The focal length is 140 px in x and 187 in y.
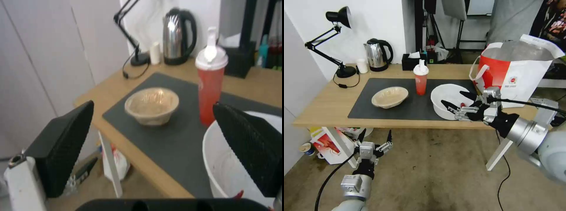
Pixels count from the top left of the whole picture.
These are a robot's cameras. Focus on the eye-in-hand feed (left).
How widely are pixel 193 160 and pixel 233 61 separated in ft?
1.486

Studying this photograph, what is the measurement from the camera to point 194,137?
1.576ft

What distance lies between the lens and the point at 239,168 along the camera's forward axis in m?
0.380

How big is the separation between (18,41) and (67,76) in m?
0.374

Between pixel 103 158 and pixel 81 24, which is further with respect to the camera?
pixel 103 158

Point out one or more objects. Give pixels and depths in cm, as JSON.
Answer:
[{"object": "shallow beige bowl", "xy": [152, 104], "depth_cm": 59.8}, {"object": "red drink cup", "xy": [211, 85], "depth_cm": 42.8}]

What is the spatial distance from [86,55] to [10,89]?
1.970ft

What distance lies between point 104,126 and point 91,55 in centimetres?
87.1

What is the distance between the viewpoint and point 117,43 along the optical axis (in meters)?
1.374

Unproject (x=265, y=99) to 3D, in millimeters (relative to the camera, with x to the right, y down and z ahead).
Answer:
(474, -17, 542)

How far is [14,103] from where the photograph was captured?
3.684ft

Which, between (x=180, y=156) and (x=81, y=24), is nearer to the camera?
(x=180, y=156)

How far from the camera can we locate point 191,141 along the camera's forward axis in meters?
0.471

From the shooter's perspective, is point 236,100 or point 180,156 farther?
point 236,100

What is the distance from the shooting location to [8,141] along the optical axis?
1174 millimetres

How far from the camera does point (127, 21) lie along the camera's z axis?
1.285 meters

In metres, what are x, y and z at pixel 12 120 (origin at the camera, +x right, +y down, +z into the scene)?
(-1.056, 0.092, 1.147)

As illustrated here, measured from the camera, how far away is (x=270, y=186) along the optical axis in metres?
0.073
